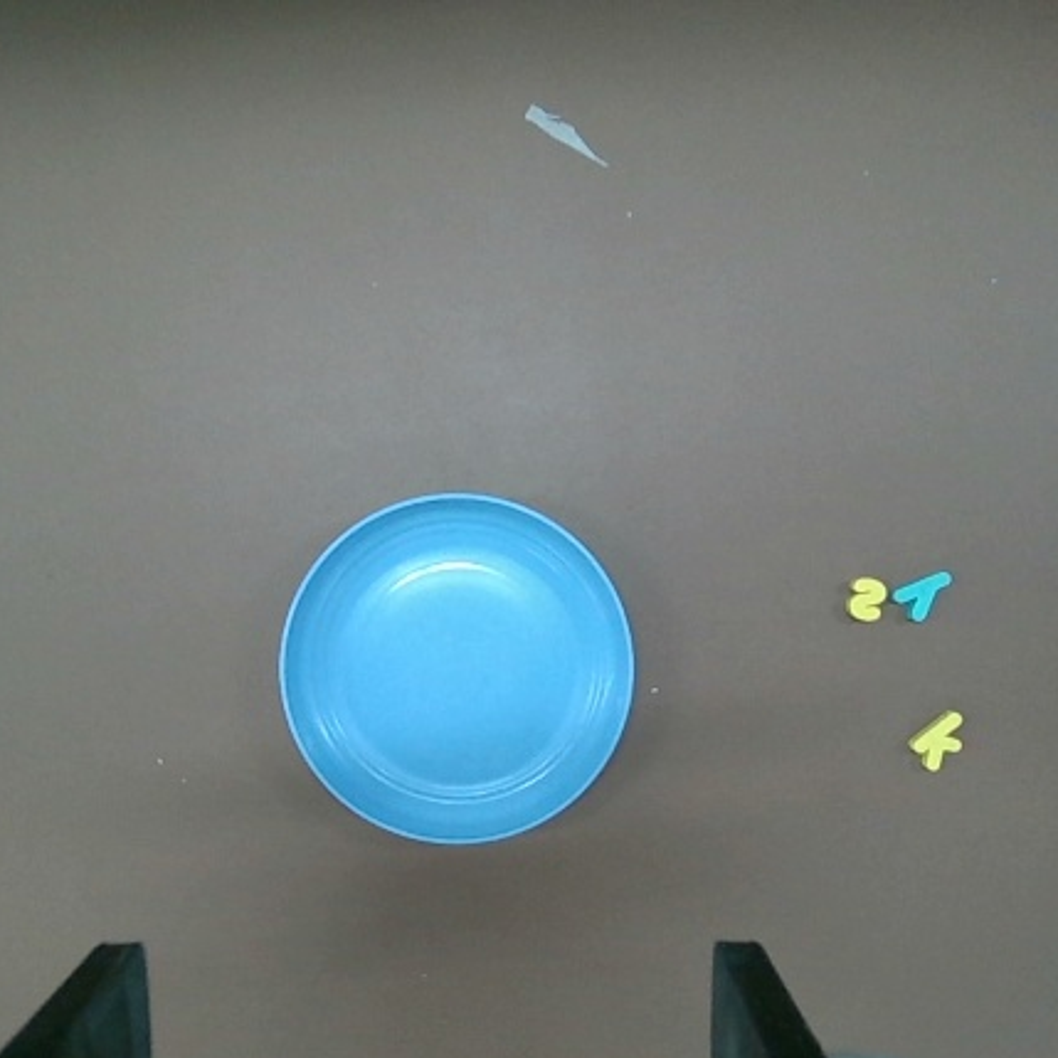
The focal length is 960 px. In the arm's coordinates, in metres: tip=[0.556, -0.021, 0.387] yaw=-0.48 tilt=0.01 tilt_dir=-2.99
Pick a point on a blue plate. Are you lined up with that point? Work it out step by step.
Blue plate: at (455, 664)
Spot straight below the gripper: (481, 648)
Gap right in the image ≈ -0.016 m
Gap up in the image ≈ -0.008 m
Image right, in the arm's axes = (cos(yaw), sin(yaw)) = (cos(-0.48), sin(-0.48)) = (0.887, -0.462)
Image up, in the arm's axes = (-sin(yaw), cos(yaw)) = (0.462, 0.887)
Move = gap right × image right + gap up × image up = -0.016 × (0.887, -0.462) + (-0.008) × (0.462, 0.887) = (-0.018, 0.000) m
Target = tip + move = (0.556, -0.021) + (-0.018, 0.000) = (0.538, -0.021) m
Length of the move = √((-0.018)² + 0.000²) = 0.018 m
Lined up (within 0.02 m)? 0.018 < 0.02, so yes
